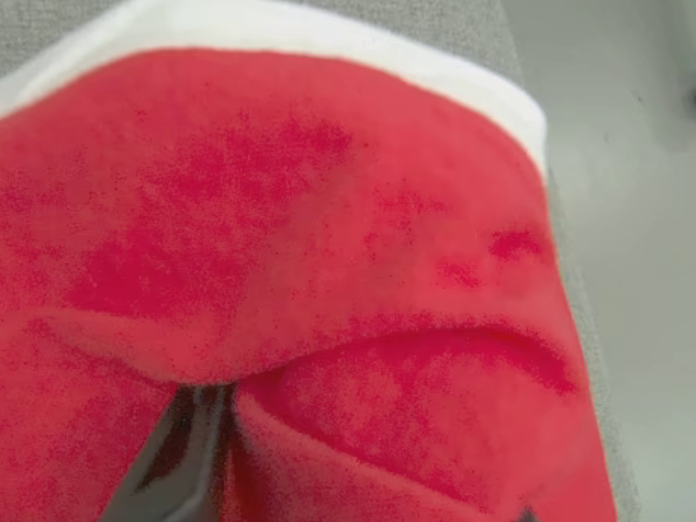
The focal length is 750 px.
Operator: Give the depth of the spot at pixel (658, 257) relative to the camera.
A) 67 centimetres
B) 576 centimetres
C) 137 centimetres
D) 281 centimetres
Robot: A
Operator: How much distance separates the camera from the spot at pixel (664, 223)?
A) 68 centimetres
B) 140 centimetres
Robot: A
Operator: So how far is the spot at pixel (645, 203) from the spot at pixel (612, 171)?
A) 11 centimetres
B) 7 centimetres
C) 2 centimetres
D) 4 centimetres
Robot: D
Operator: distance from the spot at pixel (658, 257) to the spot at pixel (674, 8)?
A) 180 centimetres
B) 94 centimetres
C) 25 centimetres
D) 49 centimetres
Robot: C
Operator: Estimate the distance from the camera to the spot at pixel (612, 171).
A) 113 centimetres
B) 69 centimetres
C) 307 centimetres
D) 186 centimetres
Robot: B
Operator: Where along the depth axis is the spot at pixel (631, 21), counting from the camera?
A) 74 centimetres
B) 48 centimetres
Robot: A
